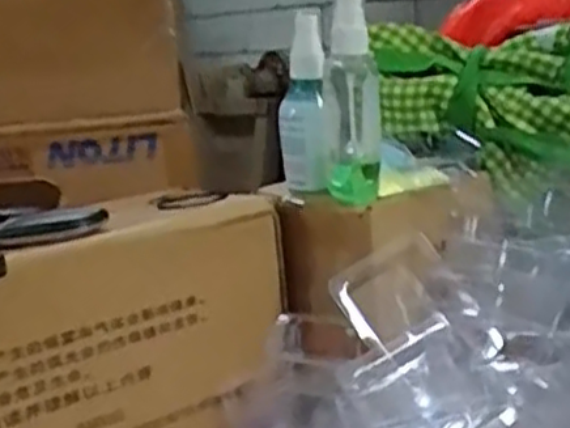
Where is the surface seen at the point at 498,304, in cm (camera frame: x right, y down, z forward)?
(13.0, 5.5, 54.3)

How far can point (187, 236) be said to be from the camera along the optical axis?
21.62 inches

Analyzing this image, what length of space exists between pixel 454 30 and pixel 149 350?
0.436m

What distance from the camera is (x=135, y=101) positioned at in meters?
0.774

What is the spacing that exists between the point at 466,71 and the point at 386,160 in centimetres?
12.7

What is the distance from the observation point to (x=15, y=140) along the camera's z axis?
746 mm

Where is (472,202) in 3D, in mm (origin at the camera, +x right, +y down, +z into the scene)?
(128, -8, 609)

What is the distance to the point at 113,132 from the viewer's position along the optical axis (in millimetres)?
750

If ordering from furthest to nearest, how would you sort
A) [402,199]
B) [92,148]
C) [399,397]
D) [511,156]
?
[92,148], [511,156], [402,199], [399,397]

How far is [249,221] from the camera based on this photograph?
57.1 centimetres

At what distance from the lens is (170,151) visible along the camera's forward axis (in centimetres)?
78.7

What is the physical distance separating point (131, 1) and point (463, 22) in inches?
11.64

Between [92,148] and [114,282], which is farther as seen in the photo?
[92,148]

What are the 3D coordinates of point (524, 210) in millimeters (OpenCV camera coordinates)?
(176, -3, 652)

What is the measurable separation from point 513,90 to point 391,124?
91 mm

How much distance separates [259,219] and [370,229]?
7.2 centimetres

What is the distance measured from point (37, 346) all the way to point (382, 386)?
191mm

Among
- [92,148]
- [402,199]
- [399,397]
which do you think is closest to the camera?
[399,397]

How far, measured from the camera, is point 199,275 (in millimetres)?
557

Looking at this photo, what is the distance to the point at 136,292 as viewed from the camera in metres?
0.532

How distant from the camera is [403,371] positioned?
0.504 m

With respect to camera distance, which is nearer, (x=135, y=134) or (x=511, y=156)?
(x=511, y=156)
